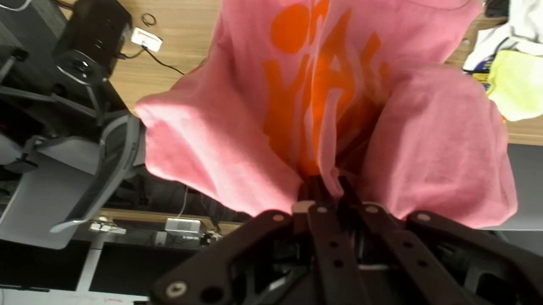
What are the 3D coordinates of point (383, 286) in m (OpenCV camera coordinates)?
(0.031, 0.037, 0.088)

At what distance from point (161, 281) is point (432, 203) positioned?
12.5 centimetres

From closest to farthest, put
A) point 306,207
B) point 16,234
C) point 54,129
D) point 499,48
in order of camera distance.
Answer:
1. point 306,207
2. point 499,48
3. point 16,234
4. point 54,129

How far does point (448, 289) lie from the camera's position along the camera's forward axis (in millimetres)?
75

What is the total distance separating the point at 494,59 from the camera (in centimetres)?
71.4

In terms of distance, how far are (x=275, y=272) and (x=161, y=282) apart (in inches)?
1.90

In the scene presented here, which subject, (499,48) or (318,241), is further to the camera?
(499,48)

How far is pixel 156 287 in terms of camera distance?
0.278 feet

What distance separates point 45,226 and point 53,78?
4.012 ft

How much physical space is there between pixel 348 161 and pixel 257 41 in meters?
0.086

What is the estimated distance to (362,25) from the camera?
178 millimetres

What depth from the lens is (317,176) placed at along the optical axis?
160mm

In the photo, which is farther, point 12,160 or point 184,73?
point 12,160

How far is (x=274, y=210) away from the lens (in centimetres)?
12.3

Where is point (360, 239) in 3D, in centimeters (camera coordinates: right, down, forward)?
(3.6, 3.5, 12.7)

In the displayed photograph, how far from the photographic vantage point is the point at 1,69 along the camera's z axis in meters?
2.055

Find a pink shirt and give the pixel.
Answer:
(237, 127)

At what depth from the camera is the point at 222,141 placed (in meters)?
0.155
